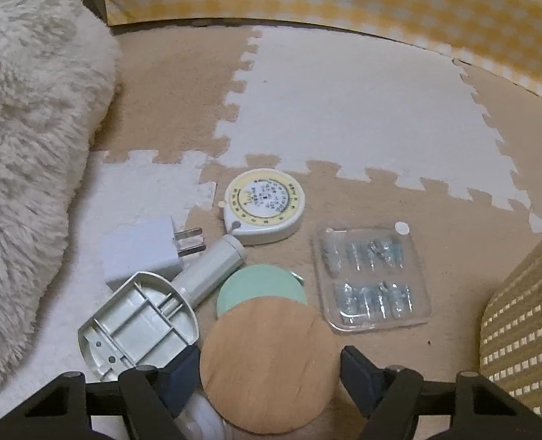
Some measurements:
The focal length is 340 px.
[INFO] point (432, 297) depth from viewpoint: 0.196 m
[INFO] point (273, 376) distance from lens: 0.137 m
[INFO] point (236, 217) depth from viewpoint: 0.207 m
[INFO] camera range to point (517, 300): 0.141 m
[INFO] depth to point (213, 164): 0.254 m
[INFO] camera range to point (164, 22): 0.435 m
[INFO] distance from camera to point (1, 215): 0.137 m
